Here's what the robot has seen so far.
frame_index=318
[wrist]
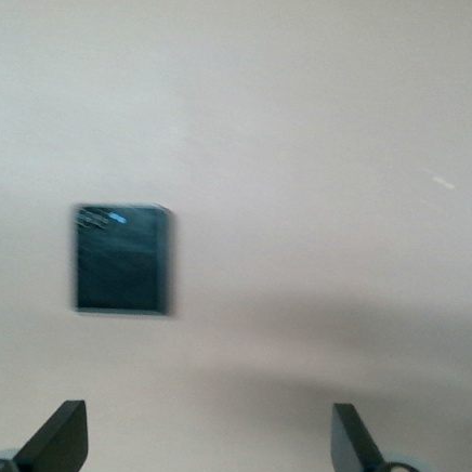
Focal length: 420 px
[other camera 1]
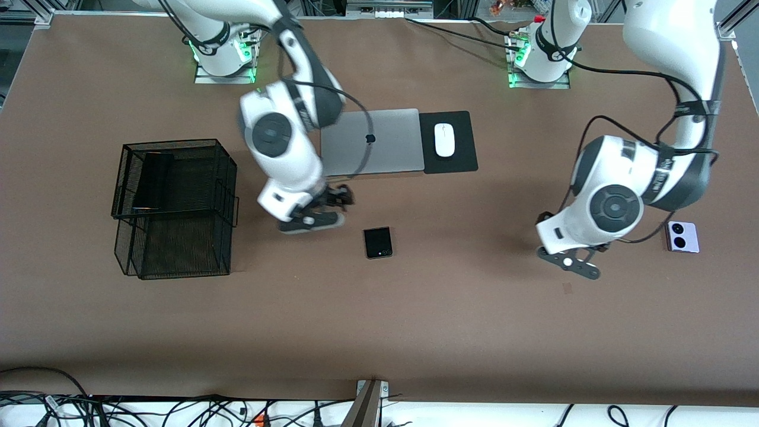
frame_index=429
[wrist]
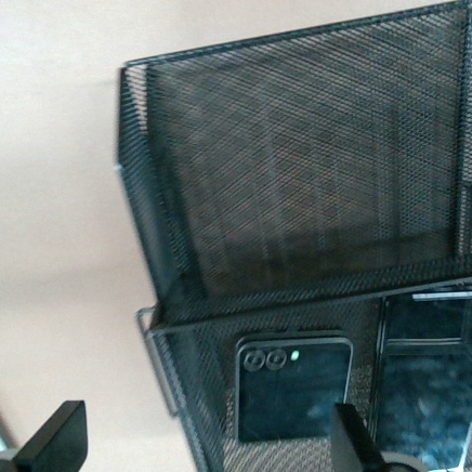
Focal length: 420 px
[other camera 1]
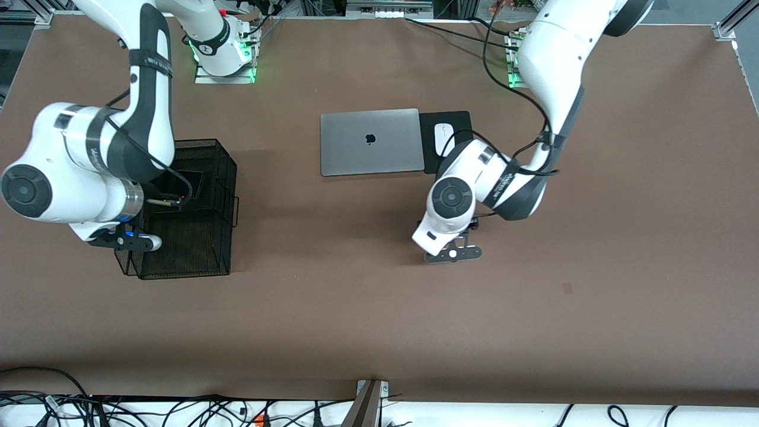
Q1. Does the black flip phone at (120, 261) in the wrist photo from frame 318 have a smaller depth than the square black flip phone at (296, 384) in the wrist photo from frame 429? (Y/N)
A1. N

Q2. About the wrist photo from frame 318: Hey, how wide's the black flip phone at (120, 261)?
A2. Around 7.9 centimeters

